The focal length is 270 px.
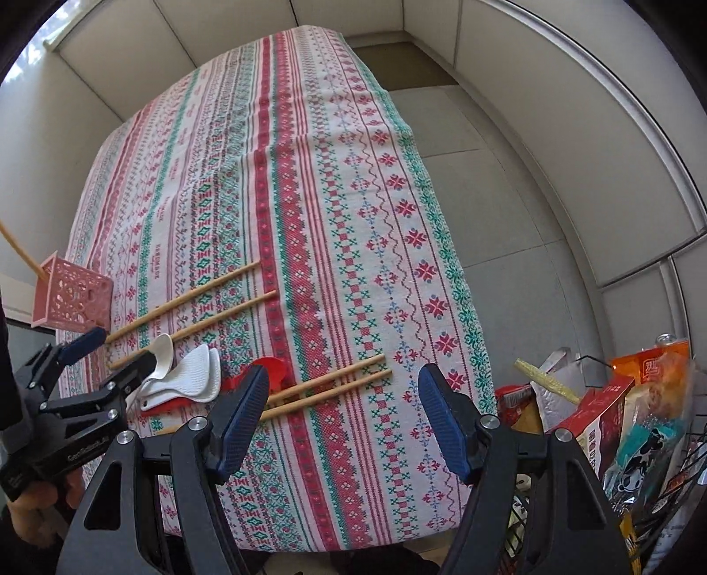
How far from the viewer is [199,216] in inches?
9.82

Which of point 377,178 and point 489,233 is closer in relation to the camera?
point 377,178

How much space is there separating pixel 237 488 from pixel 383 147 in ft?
1.148

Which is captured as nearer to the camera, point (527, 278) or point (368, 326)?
point (368, 326)

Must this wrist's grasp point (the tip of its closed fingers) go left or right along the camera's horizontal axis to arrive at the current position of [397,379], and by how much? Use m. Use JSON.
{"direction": "right", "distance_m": 0.037}

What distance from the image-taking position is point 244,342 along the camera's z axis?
21.4 centimetres

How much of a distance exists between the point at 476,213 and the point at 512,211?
0.101 meters

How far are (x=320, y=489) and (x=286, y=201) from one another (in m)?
0.253

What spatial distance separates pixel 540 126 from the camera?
1.258 ft

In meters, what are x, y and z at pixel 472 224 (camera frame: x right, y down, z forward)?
(0.281, -0.164, 0.537)

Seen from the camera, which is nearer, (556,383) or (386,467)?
(386,467)

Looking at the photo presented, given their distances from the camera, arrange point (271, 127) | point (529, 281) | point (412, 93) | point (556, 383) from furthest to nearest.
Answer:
point (412, 93) > point (529, 281) > point (271, 127) > point (556, 383)

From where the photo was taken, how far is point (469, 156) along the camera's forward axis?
57.4 centimetres

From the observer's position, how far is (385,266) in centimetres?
21.1

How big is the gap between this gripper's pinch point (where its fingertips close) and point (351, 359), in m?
0.072

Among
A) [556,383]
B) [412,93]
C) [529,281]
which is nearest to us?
[556,383]

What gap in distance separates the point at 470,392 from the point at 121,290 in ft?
1.261

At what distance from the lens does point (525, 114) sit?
411 millimetres

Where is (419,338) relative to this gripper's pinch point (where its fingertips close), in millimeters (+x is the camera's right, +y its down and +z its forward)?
(54, -7, 66)

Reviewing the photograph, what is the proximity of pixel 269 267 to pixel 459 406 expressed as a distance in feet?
0.613

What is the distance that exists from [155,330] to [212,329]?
0.079m

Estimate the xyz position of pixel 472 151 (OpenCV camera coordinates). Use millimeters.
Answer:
(331, -385, 577)

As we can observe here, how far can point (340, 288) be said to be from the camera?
0.697 feet

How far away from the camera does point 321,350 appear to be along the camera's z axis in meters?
0.205

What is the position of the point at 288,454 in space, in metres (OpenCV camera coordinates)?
(-0.046, 0.126, 0.190)

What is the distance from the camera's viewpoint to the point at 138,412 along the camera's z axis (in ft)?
0.703

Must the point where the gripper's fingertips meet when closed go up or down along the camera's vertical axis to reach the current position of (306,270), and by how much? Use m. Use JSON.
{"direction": "up", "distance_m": 0.060}
